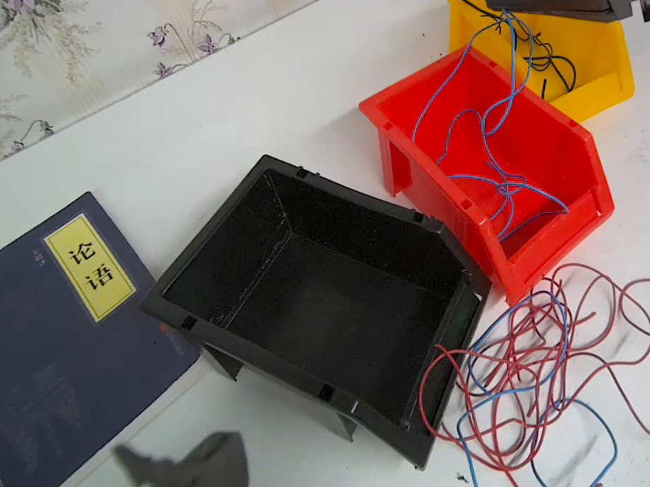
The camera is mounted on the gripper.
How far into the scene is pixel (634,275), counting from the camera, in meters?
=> Somewhere near 0.338m.
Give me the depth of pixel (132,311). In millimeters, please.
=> Pixel (132,311) sits about 396mm away.
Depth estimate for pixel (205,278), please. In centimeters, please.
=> Pixel (205,278) sits about 34.6cm away.
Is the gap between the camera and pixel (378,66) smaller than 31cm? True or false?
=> false
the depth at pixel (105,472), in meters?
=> I'd estimate 0.355m.
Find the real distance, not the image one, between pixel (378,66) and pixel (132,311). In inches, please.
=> 12.3in or so.
